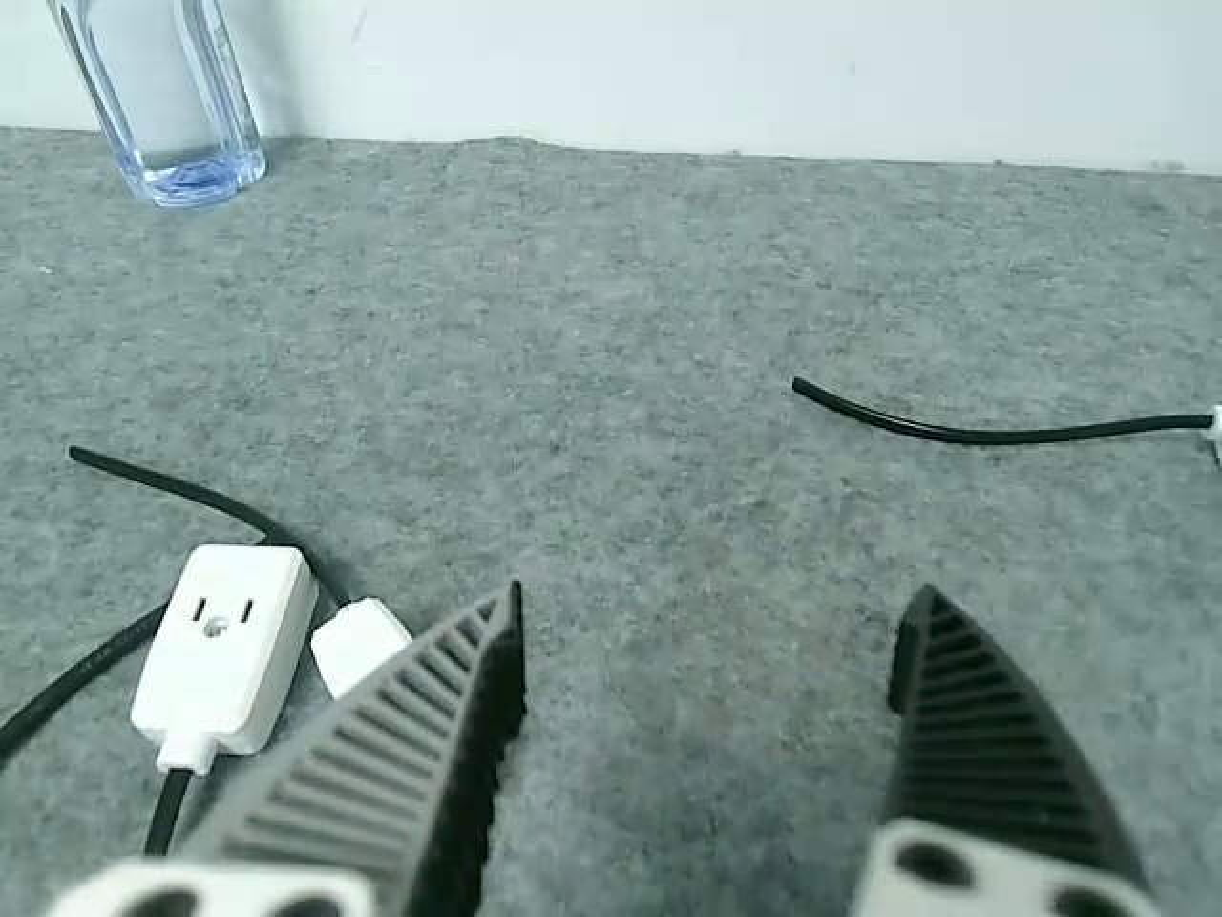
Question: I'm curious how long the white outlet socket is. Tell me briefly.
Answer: That's around 5.7 cm.

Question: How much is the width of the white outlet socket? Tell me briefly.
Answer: Maybe 3.4 cm.

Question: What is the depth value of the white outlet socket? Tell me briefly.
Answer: It's 21.0 cm away.

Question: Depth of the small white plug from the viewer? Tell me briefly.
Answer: About 19.9 cm from the camera.

